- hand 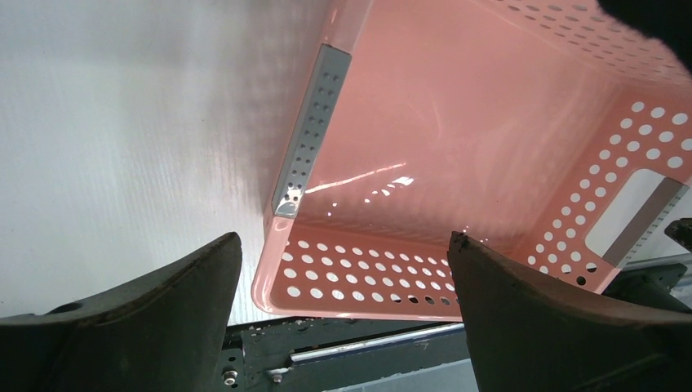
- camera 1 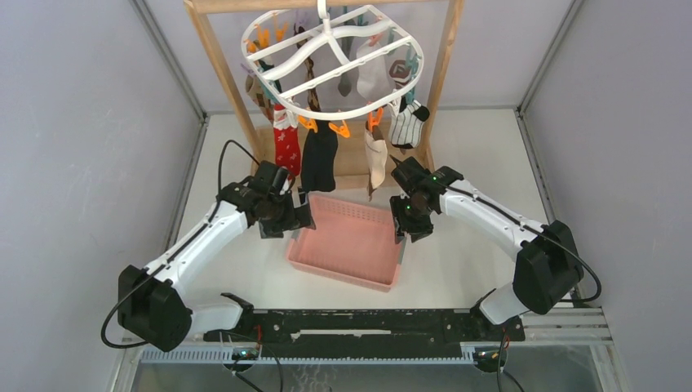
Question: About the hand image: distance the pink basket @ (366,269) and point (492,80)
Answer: Close to 169mm.

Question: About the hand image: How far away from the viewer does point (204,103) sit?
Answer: 209mm from the camera.

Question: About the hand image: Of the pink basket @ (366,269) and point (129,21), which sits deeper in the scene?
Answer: The pink basket @ (366,269), by depth.

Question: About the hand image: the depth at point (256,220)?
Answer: That's 260mm.

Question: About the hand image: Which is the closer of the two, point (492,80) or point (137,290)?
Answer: Closer: point (137,290)

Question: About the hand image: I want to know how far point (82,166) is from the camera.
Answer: Roughly 206mm from the viewpoint.

